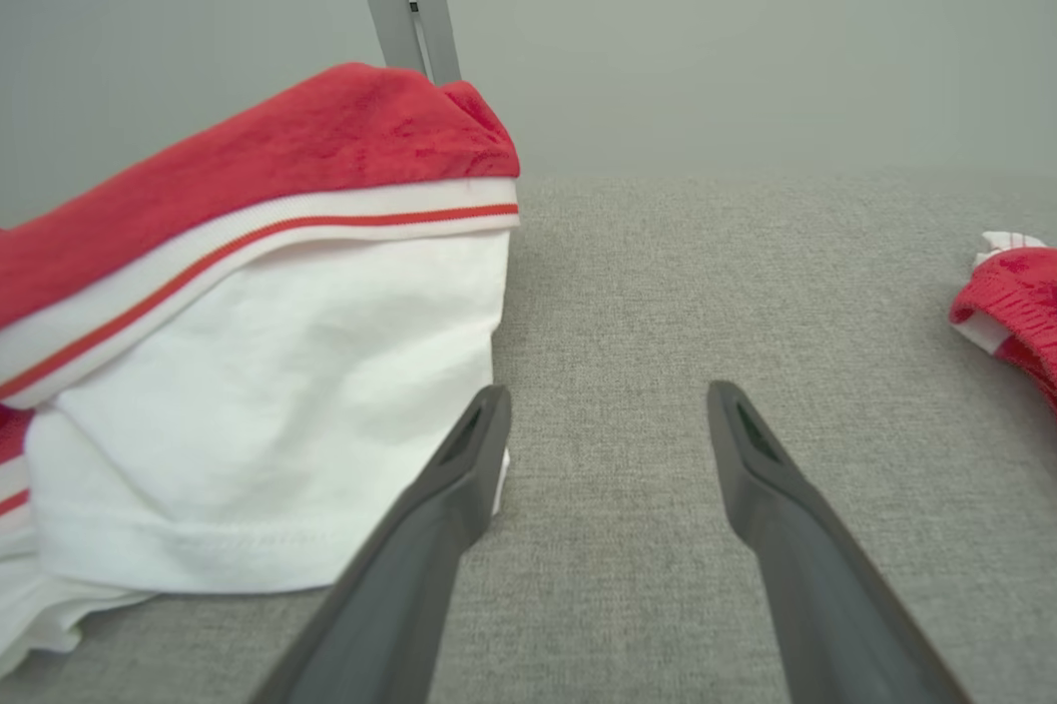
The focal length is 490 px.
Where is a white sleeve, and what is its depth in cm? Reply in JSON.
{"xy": [248, 421], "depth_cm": 12.6}
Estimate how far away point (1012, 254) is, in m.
0.184
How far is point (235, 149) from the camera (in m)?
0.140
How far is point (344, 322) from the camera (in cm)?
14.4
